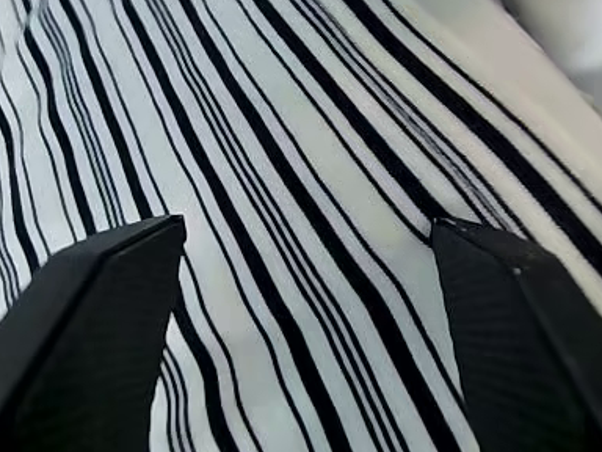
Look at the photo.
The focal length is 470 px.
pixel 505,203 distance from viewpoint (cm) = 10.4
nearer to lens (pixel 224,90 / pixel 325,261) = pixel 325,261
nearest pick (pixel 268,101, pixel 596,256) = pixel 596,256
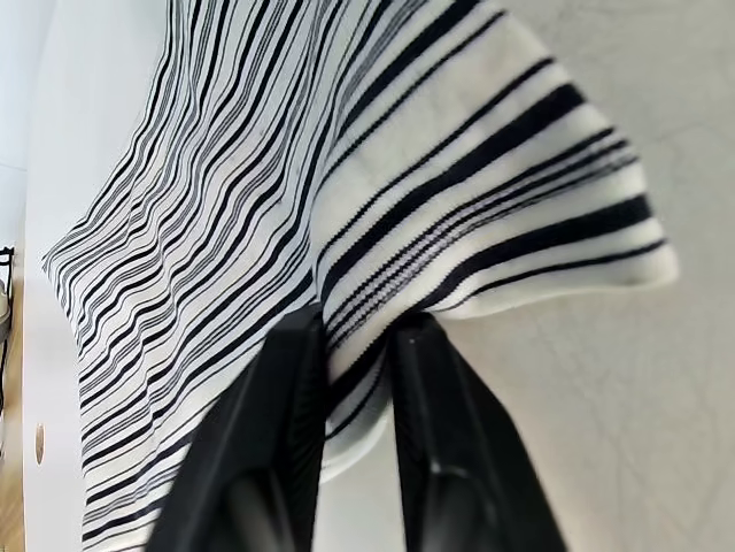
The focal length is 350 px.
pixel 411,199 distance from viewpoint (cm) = 7.6
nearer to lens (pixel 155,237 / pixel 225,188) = pixel 225,188
